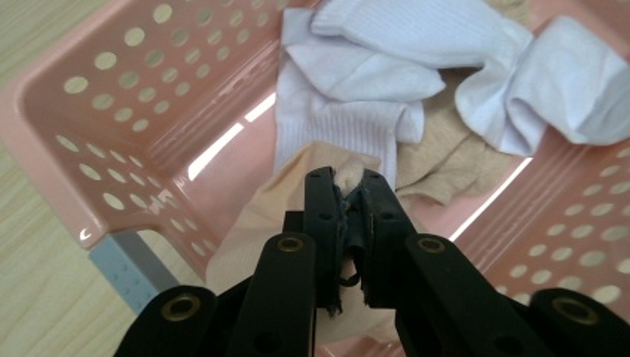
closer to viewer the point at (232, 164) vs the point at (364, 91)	the point at (364, 91)
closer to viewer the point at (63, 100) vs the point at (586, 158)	the point at (63, 100)
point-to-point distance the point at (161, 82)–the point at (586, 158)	0.247 m
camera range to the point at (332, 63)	0.174 m
